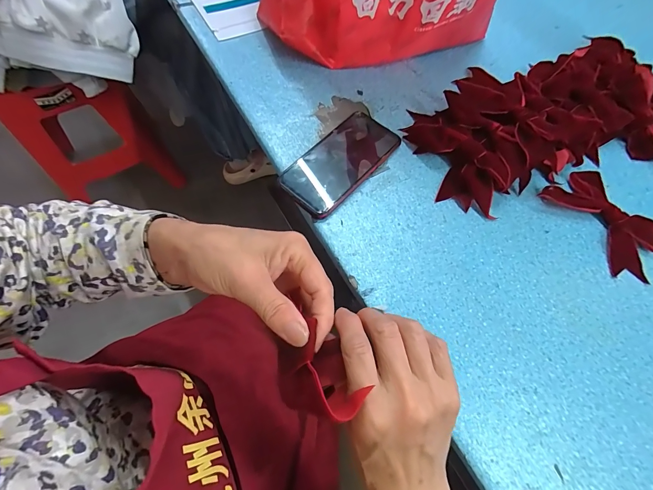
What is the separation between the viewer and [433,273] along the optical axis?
0.343 meters

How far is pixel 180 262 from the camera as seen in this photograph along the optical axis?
22.3 cm

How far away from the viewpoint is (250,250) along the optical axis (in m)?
0.213

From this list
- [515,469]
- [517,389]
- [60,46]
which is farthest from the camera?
[60,46]

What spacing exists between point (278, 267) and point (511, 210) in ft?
0.995

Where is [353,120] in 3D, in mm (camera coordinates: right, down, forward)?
(35, -162, 419)

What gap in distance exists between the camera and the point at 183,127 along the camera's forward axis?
118.2cm

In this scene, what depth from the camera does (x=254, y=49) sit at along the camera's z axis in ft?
1.566

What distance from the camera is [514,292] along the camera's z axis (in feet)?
1.113

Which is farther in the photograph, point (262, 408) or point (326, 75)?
point (326, 75)

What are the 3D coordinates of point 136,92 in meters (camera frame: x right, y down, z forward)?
(-0.638, -0.511, 1.079)

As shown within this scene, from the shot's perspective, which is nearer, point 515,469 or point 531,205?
point 515,469

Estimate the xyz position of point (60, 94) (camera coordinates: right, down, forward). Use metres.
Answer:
(-0.643, -0.363, 0.778)

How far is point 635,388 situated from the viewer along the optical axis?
0.998ft

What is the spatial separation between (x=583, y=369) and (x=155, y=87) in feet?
4.281

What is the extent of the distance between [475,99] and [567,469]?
39.5 cm

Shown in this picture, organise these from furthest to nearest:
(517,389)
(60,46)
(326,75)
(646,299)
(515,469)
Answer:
(60,46) → (326,75) → (646,299) → (517,389) → (515,469)

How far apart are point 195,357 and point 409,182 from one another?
36.1cm

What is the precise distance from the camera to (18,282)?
255 millimetres

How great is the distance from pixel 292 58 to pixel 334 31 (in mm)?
75

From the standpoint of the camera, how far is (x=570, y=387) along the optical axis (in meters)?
0.301

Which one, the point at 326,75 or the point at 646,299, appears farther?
the point at 326,75

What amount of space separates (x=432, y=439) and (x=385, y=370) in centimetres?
4.9
